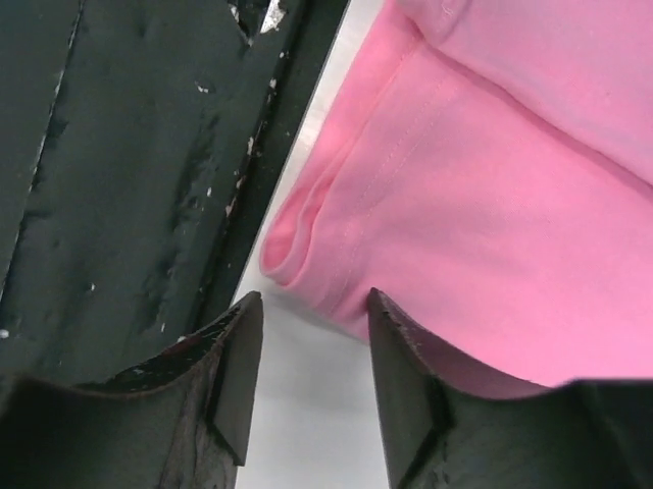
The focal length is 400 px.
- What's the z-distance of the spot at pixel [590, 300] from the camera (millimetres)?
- 178 millimetres
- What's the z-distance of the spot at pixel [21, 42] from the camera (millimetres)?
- 119 millimetres
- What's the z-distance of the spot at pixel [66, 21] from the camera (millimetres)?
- 121 millimetres
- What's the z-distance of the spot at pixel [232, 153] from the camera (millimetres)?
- 139 millimetres
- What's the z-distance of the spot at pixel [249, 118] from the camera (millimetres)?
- 138 millimetres
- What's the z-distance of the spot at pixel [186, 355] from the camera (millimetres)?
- 88 millimetres
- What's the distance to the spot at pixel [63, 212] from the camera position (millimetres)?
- 132 millimetres
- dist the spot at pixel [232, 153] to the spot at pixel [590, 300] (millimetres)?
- 167 millimetres
